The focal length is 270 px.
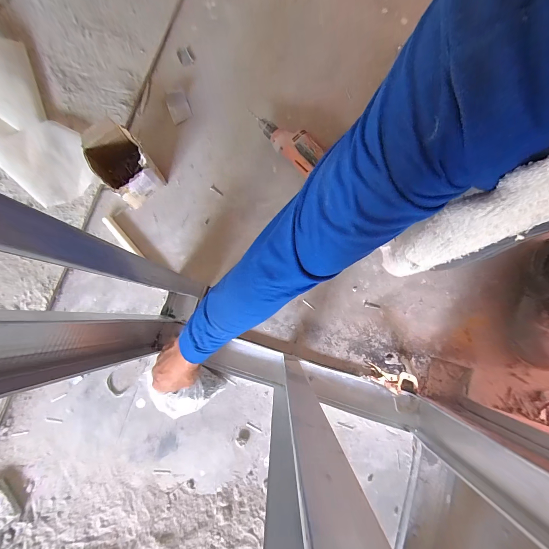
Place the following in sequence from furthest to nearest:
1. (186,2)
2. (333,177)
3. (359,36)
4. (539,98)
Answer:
(359,36)
(186,2)
(333,177)
(539,98)

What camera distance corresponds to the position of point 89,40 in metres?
0.711

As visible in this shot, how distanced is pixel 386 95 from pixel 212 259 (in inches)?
20.44

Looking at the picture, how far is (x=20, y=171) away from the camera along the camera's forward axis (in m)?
0.651

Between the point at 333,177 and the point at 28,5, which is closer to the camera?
the point at 333,177

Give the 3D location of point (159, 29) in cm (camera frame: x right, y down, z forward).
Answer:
(-29.3, -62.7, 69.8)

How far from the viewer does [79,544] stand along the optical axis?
0.542 metres

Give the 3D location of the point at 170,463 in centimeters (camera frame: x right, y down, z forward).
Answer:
(-21.8, 39.5, 57.2)

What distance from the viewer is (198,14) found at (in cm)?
72.2

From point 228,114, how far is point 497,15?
0.689m

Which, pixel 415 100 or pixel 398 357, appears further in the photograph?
pixel 398 357

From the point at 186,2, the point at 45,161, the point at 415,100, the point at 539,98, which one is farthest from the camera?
the point at 186,2

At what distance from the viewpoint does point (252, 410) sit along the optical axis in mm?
586

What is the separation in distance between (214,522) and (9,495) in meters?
0.417

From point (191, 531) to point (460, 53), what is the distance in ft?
2.575

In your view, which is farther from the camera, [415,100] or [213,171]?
[213,171]

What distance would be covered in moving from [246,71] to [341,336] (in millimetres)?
776

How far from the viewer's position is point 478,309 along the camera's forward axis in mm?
599

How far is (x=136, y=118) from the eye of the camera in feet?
2.259

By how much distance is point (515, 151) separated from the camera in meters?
0.151

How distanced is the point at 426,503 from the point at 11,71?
1380 millimetres

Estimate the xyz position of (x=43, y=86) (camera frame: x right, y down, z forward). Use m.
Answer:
(-0.583, -0.474, 0.689)

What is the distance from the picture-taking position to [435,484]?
1.875 feet
